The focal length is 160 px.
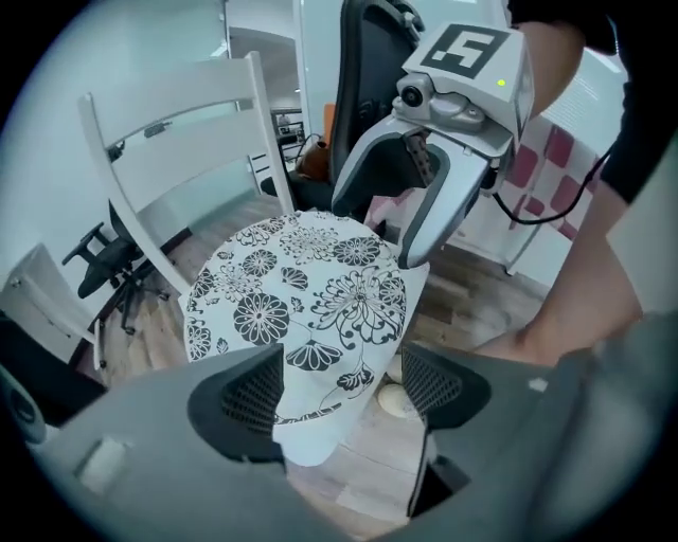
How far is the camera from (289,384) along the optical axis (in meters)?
0.152

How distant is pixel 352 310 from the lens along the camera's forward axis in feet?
0.707

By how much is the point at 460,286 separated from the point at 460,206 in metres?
0.916

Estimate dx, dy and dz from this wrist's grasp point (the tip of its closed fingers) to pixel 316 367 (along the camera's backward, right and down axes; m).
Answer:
(-0.056, -0.037, 0.062)

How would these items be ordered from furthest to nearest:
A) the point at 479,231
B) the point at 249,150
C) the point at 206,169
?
the point at 479,231
the point at 249,150
the point at 206,169

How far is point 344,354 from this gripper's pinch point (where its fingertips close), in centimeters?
8.4

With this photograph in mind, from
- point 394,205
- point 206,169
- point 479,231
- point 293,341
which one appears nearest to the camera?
point 293,341

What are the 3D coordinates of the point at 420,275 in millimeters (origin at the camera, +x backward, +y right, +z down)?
(-282, 149, 14)

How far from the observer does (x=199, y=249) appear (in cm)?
108.8

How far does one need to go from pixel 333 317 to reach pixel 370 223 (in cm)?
32.2

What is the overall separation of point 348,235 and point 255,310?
240 mm

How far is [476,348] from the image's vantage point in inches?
21.07

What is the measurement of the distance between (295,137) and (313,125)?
0.762 m

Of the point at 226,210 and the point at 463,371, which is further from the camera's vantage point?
the point at 226,210

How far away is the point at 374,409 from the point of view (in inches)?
19.17

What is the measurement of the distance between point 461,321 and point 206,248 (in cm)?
180.6

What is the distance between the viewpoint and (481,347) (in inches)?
20.99

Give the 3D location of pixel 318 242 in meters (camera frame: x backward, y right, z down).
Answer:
(-0.350, -0.051, -0.057)

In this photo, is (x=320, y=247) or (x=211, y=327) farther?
(x=320, y=247)

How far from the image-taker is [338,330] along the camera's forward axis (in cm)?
19.7

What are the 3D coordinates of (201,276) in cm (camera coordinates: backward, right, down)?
(-27.0, -29.0, 1.8)

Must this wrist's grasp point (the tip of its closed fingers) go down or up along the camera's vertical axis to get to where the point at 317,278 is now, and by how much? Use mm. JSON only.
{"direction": "up", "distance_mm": 34}

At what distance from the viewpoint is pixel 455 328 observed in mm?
613

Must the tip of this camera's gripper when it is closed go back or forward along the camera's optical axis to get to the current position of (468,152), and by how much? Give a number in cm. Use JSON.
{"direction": "back", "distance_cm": 3.7}

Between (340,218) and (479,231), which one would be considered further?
(479,231)

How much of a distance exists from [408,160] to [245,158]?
6.720 feet

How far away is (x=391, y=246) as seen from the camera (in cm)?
34.0
